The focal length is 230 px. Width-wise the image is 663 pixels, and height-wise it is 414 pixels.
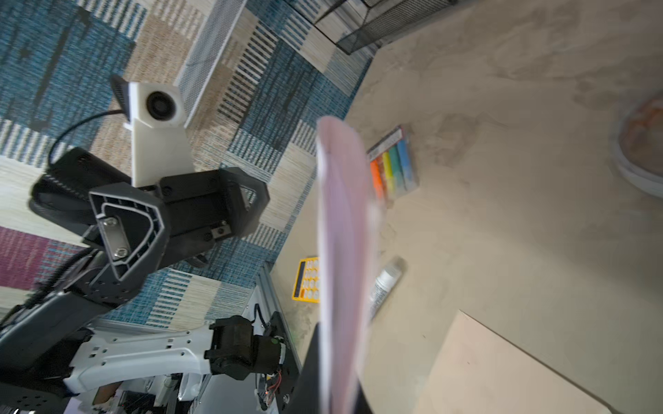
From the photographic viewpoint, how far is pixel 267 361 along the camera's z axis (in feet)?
1.485

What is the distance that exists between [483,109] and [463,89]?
0.207 ft

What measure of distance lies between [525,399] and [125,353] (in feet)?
1.740

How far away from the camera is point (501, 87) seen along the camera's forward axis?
31.4cm

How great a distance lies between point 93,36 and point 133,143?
522 millimetres

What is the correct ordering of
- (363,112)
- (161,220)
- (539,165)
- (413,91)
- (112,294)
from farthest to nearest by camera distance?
(363,112), (413,91), (112,294), (539,165), (161,220)

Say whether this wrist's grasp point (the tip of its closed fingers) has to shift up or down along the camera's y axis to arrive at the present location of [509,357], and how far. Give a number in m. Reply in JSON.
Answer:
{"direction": "down", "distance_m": 0.079}

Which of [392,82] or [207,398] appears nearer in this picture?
[392,82]

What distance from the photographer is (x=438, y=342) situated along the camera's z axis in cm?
26.2

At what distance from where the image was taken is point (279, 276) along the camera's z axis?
65.0cm

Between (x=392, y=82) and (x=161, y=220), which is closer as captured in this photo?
(x=161, y=220)

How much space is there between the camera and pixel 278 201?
2.441 ft

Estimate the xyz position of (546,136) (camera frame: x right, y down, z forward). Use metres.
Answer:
(0.234, -0.068, 0.250)

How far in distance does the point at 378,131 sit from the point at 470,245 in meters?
0.318

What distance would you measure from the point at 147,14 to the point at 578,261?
0.813 metres

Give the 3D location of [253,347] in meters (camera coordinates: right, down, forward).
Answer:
(-0.144, 0.263, 0.456)

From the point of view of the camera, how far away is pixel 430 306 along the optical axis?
283 mm

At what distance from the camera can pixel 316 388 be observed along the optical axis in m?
0.062

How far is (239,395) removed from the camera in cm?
57.3

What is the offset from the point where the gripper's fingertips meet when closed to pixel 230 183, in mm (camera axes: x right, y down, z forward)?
(-92, -69, 127)

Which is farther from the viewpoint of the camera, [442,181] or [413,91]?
[413,91]

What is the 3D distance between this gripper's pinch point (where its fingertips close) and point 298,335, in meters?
0.434

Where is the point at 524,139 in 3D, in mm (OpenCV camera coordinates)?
(225, -69, 267)

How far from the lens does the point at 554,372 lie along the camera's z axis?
7.29 inches

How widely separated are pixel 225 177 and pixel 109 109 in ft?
1.737

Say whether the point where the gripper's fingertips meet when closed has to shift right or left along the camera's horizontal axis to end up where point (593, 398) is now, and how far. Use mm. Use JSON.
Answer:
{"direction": "right", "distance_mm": 190}

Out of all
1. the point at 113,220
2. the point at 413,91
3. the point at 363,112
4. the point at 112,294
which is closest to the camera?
the point at 113,220
